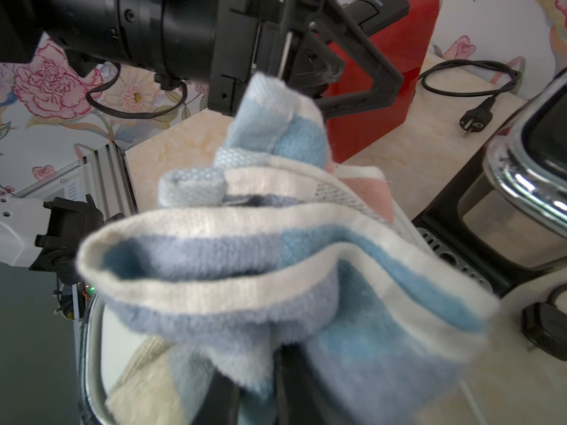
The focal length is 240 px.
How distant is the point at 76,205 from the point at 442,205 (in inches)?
18.78

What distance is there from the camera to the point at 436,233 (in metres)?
0.359

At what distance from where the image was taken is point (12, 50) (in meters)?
0.101

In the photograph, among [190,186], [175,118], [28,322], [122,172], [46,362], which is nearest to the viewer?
[190,186]

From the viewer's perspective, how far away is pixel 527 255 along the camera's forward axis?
18.9 centimetres

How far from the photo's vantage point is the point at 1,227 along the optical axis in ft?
0.695

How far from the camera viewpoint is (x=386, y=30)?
312 millimetres

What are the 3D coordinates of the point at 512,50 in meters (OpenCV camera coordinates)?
(0.412, -0.276, 0.480)

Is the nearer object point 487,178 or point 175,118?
point 487,178

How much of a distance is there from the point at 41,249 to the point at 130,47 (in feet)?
0.819

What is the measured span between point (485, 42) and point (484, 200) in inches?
19.45

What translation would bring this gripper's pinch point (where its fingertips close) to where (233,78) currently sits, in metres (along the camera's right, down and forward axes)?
(-0.014, -0.112, 0.023)

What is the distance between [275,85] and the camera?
0.228ft

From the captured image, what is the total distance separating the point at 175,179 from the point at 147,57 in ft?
0.359

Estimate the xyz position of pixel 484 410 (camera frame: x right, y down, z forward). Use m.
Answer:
(0.210, 0.195, 0.290)

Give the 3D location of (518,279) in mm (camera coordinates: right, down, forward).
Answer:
(265, 71, 312)

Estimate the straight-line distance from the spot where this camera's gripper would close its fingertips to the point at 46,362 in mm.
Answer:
448

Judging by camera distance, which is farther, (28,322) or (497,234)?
(28,322)

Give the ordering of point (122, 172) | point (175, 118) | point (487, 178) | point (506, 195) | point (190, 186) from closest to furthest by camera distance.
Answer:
point (190, 186), point (506, 195), point (487, 178), point (122, 172), point (175, 118)

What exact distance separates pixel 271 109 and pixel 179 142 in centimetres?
52.0

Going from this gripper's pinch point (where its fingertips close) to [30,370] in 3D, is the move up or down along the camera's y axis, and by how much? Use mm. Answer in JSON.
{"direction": "down", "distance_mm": 178}

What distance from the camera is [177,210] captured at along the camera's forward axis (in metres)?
0.061

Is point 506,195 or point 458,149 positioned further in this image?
point 458,149

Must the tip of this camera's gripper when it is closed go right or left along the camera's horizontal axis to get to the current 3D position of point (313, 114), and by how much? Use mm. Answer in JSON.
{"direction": "right", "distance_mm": 22}

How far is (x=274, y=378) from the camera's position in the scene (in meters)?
0.068

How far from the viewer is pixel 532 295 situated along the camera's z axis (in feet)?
1.116

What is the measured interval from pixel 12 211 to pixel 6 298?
0.293 metres
